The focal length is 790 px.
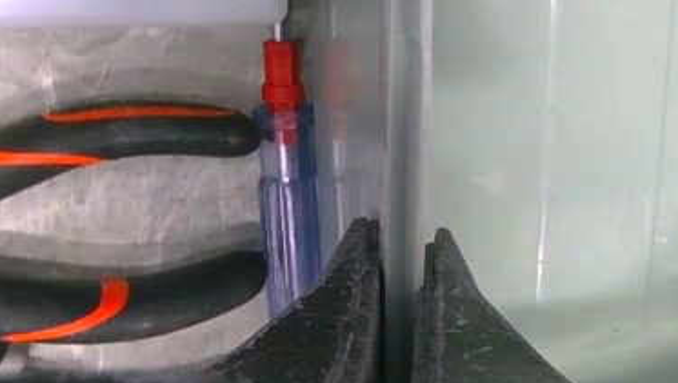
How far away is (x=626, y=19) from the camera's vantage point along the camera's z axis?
0.669 feet

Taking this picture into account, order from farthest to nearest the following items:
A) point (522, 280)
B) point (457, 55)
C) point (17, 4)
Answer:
point (522, 280) → point (457, 55) → point (17, 4)

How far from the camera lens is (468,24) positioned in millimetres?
190

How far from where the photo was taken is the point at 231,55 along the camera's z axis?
206 millimetres

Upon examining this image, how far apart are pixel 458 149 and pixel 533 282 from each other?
0.163 feet

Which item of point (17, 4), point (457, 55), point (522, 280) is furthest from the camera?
point (522, 280)

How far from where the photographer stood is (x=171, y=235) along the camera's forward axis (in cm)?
21.7

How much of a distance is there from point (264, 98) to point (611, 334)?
0.418 feet

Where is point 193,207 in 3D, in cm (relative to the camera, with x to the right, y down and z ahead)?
(-3.8, 0.4, 21.6)

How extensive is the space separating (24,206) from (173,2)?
75 mm

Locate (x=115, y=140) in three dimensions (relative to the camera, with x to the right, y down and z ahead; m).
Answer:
(-0.050, -0.012, 0.186)

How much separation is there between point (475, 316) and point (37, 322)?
129 mm

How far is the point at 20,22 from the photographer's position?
0.513 ft

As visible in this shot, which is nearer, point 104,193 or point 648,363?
point 104,193

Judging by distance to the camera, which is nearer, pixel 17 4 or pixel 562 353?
pixel 17 4

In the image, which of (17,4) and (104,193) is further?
(104,193)

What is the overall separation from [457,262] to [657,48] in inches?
4.92

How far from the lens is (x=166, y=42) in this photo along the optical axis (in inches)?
7.90

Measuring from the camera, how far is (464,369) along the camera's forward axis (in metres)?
0.08

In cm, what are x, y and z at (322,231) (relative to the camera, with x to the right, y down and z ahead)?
(-0.3, 1.0, 21.1)

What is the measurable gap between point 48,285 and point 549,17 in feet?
0.46

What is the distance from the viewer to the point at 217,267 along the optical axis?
21.1cm

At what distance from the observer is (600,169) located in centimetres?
21.6
